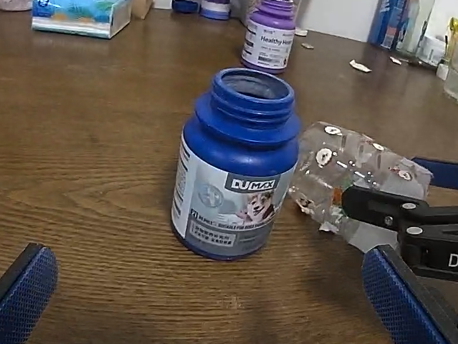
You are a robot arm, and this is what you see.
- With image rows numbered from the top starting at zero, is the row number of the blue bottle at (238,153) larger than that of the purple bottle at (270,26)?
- Yes
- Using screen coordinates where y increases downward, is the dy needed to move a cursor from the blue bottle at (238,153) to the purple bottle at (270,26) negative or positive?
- Negative
